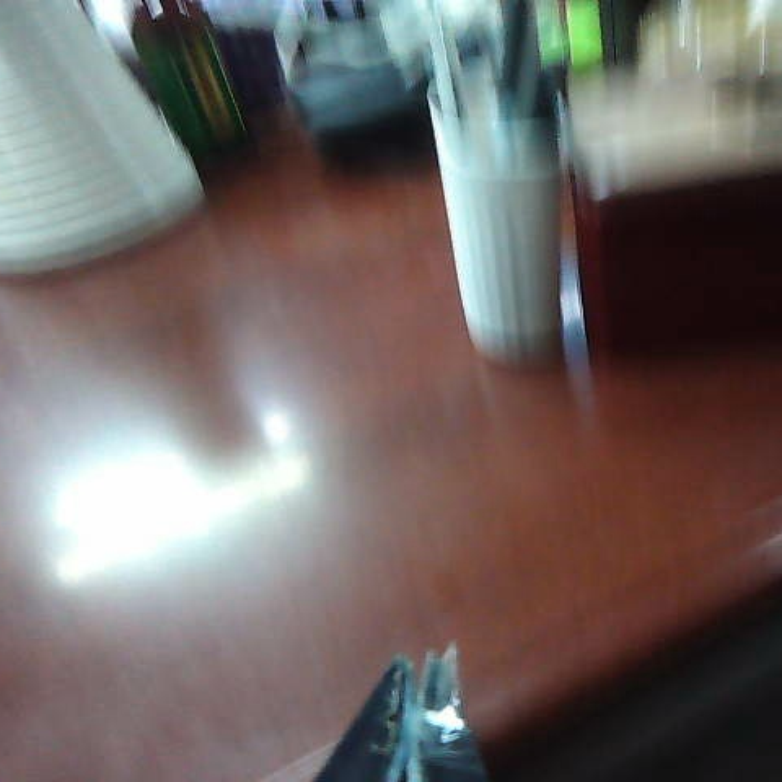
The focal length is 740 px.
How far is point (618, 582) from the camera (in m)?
0.237
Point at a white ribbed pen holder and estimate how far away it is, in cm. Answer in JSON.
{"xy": [499, 163], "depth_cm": 28.2}
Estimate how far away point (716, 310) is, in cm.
30.4
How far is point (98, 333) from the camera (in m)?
0.425
